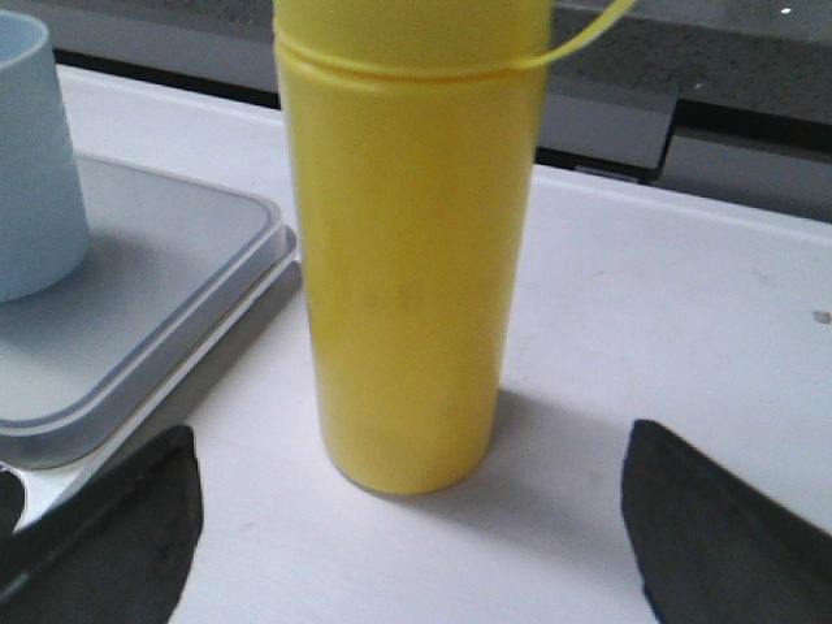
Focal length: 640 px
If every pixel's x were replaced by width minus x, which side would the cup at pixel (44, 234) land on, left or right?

right

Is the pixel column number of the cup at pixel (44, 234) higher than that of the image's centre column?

no

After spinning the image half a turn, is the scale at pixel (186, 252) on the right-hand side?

yes

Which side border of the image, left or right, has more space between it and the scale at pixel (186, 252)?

right

